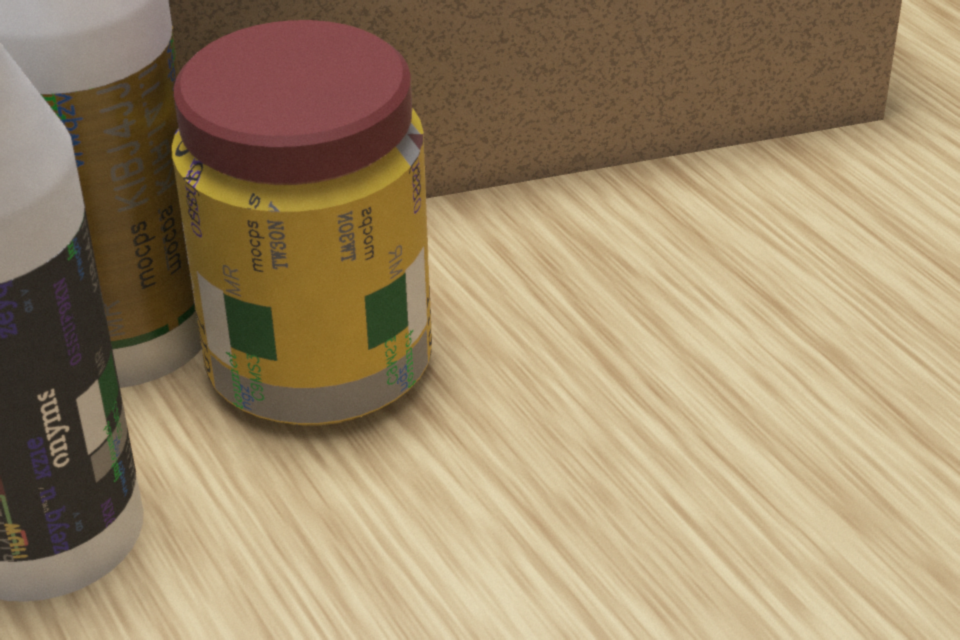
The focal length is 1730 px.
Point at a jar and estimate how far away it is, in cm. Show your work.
Location: (304, 220)
Edges: (292, 20), (309, 424)
Apparent size = √((309 - 292)² + (424 - 20)²) = 404 px
Real size ≈ 11.3 cm
Distance = focal length · real size / apparent size = 1730 · 11.3 / 404 = 48.4 cm
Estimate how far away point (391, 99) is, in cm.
44.6
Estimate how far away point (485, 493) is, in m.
0.475
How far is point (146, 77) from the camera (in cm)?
45.8
